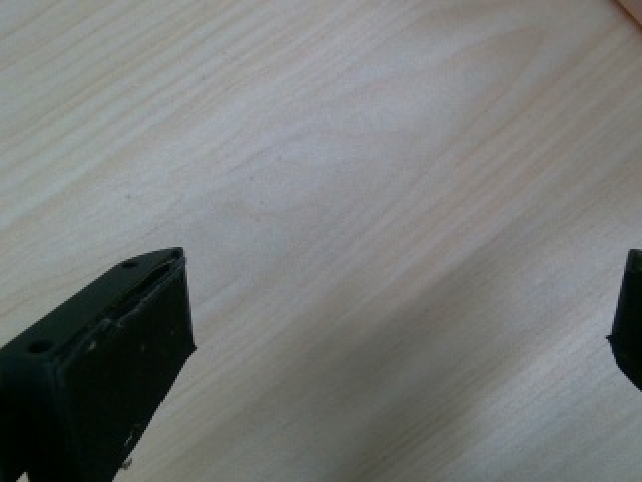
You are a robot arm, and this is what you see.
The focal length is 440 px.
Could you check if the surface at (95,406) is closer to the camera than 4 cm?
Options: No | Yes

No

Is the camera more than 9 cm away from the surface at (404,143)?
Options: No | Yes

Yes

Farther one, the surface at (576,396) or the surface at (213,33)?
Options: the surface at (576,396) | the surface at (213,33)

the surface at (213,33)

